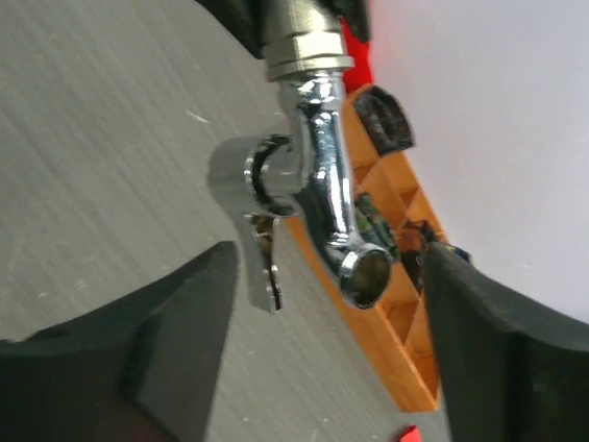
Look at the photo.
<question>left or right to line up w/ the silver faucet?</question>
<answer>left</answer>
